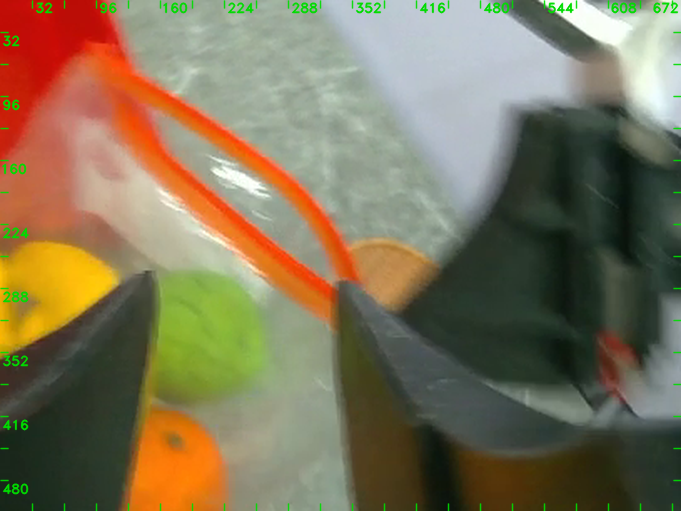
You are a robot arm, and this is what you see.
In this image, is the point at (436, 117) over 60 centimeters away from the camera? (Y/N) Y
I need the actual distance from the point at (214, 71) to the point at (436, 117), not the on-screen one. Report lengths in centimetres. Roughly 29.3 centimeters in a straight line.
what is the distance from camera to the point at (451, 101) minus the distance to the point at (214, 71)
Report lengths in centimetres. I'd say 13.4 centimeters.
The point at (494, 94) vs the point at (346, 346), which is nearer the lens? I'd say the point at (346, 346).
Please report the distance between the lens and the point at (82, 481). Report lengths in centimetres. It's roughly 9.5 centimeters from the lens.
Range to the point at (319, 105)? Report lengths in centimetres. Around 73.5 centimeters.
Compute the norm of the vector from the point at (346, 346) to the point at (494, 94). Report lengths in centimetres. ~68.4 centimeters
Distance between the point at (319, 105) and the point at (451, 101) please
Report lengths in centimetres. That's roughly 16.9 centimeters.
